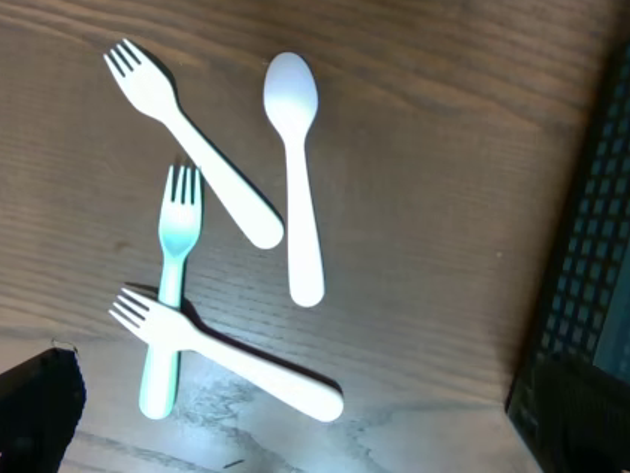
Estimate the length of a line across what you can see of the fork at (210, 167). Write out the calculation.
Actual span ≈ 16.1 cm
Edge pixels: (115, 45), (272, 246)
Span in the image = √((272 − 115)² + (246 − 45)²) = 255 px
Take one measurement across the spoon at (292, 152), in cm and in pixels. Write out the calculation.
Actual span ≈ 15.9 cm
Edge pixels: (289, 52), (297, 303)
Span in the image = √((297 − 289)² + (303 − 52)²) = 251 px
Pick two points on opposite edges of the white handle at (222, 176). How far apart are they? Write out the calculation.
Actual span ≈ 10.2 cm
Edge pixels: (175, 117), (276, 244)
Span in the image = √((276 − 175)² + (244 − 117)²) = 162 px
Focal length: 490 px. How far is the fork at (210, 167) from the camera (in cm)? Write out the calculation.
Distance from the camera = focal length × actual span / span in the image = 490 × 16.1 / 255 = 30.9 cm
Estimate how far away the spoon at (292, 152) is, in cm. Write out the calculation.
Distance from the camera = focal length × actual span / span in the image = 490 × 15.9 / 251 = 31.0 cm
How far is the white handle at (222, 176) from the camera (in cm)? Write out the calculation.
Distance from the camera = focal length × actual span / span in the image = 490 × 10.2 / 162 = 30.9 cm
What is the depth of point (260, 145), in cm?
31.0
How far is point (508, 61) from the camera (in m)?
0.314
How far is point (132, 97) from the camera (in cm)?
30.0
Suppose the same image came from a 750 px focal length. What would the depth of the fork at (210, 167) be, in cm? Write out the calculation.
Distance from the camera = focal length × actual span / span in the image = 750 × 16.1 / 255 = 47.4 cm
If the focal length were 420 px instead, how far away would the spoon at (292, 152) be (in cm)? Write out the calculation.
Distance from the camera = focal length × actual span / span in the image = 420 × 15.9 / 251 = 26.6 cm
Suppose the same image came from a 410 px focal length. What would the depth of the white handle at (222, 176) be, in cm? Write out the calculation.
Distance from the camera = focal length × actual span / span in the image = 410 × 10.2 / 162 = 25.8 cm
